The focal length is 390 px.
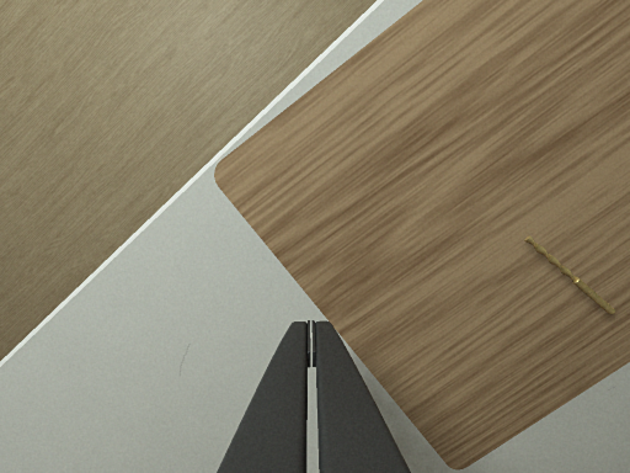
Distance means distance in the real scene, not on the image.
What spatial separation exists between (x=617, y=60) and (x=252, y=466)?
8.30 inches

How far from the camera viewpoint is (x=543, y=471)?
22.3 cm

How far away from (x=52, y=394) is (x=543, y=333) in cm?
24.7

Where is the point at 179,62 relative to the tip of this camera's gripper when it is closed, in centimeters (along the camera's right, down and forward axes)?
(-33.2, -46.5, 79.9)

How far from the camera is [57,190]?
1.021m

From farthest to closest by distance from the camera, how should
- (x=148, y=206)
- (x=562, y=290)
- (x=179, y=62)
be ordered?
1. (x=148, y=206)
2. (x=179, y=62)
3. (x=562, y=290)

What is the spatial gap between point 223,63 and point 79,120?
0.387 m

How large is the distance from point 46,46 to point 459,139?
111.9 centimetres

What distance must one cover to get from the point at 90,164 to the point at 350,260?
40.72 inches

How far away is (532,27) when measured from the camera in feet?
0.546

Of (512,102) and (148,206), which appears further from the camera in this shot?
(148,206)

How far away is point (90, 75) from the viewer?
0.962m

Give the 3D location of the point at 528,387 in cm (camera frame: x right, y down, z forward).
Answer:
(11.3, 8.0, 20.9)

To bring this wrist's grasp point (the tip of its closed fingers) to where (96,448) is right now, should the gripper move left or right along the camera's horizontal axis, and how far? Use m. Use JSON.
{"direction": "left", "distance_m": 0.110}

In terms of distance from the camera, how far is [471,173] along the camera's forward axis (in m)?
0.180

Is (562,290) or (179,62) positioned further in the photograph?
(179,62)

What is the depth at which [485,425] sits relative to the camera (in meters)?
0.213

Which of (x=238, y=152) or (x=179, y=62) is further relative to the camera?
(x=179, y=62)

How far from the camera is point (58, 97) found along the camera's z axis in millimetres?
969

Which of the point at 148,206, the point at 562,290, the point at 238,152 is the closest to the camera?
the point at 238,152

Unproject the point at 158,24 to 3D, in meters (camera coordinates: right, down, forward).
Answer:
(-0.375, -0.508, 0.944)

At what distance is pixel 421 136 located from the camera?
174 millimetres

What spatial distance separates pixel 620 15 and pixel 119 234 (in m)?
1.109

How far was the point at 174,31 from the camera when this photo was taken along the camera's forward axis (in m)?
0.950

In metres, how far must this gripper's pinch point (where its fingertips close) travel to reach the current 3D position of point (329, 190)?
0.060

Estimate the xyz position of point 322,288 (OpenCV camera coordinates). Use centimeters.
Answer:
(0.4, 2.5, 18.8)
